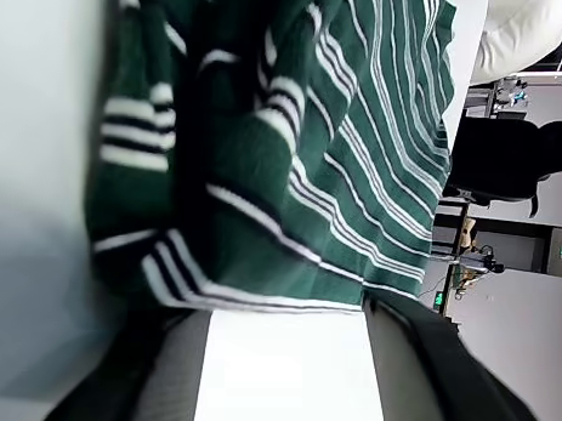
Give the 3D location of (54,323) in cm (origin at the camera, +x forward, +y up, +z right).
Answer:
(7.2, -2.2, -4.4)

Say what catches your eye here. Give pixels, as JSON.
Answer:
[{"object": "T-shirt", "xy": [278, 125]}]

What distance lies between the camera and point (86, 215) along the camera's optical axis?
2.97 inches

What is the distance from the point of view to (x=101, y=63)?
0.078m

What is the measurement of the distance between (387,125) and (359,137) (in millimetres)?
39

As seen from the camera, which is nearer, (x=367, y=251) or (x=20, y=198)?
(x=20, y=198)

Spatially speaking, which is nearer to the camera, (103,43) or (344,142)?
(103,43)

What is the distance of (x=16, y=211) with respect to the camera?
6.9 cm

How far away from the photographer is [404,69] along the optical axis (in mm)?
199

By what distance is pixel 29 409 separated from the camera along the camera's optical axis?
7.1 cm

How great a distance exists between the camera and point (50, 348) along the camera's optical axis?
2.83 inches

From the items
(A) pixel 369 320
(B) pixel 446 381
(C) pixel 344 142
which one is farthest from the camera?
(C) pixel 344 142

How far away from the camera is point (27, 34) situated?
0.069 metres

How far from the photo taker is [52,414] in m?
0.060

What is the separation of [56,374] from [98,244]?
0.027 m

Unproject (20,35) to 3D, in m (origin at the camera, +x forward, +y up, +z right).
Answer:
(0.068, 0.029, -0.043)

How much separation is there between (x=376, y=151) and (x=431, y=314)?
117 millimetres
